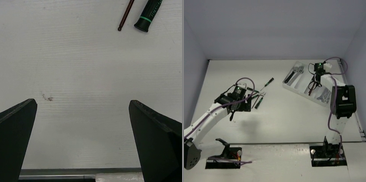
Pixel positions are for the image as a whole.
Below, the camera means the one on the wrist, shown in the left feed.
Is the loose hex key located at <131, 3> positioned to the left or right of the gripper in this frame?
right
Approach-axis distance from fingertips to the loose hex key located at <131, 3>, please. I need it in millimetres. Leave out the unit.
136
